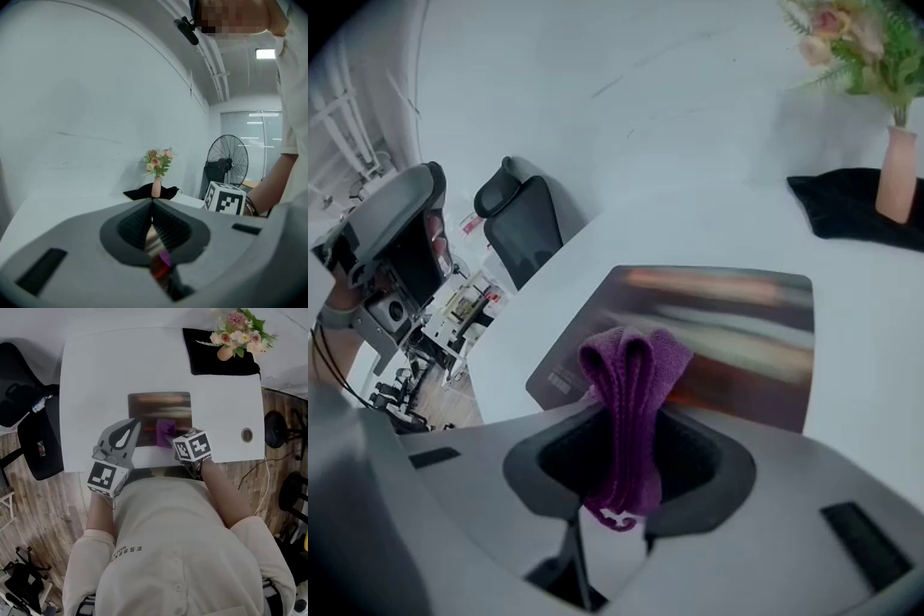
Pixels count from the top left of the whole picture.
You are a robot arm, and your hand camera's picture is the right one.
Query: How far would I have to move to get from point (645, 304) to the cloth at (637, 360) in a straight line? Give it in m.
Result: Approx. 0.099 m.
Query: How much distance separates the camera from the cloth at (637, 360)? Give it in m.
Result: Approx. 0.098 m.
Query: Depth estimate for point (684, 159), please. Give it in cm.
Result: Approx. 33.5 cm.
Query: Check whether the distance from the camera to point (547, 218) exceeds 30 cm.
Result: Yes.
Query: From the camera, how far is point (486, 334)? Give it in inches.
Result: Approx. 15.1 in.
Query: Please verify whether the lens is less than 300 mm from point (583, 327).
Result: Yes.
